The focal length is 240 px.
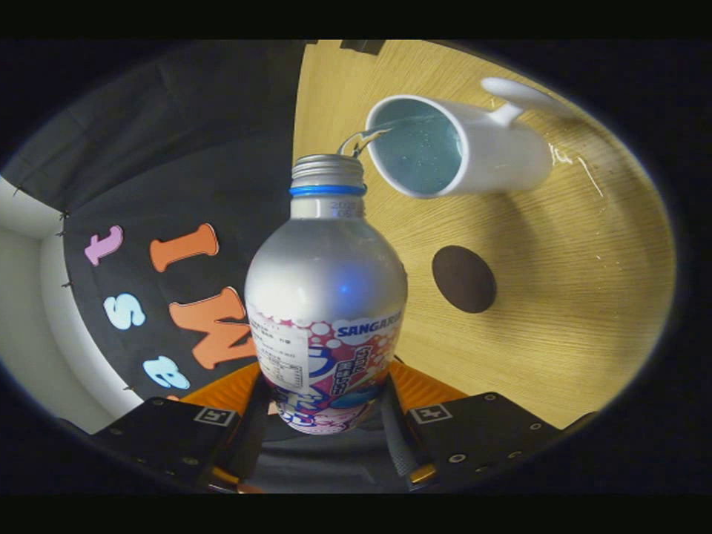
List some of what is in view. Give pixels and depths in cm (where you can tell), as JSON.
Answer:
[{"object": "bottle", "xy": [325, 297], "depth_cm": 7.3}, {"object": "cup", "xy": [461, 148]}]

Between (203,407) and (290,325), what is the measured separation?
55 millimetres

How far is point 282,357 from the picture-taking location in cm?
8.3

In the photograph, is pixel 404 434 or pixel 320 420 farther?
pixel 320 420

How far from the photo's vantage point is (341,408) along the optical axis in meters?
0.098

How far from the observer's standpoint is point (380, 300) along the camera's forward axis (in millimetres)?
80

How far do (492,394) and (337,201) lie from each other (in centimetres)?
11.1

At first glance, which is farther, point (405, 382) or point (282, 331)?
point (405, 382)

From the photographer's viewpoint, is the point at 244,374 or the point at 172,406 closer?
the point at 172,406

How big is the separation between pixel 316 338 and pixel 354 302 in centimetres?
1.9

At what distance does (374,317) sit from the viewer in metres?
0.080

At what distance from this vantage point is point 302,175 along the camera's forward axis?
8.3cm

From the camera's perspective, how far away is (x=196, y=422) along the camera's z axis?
54 mm

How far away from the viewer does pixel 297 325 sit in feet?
0.244

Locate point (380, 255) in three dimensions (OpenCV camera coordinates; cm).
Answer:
(0.9, -0.5, 8.6)

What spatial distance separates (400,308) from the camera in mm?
90

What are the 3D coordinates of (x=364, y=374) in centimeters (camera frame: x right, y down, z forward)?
(0.5, 5.0, 9.1)
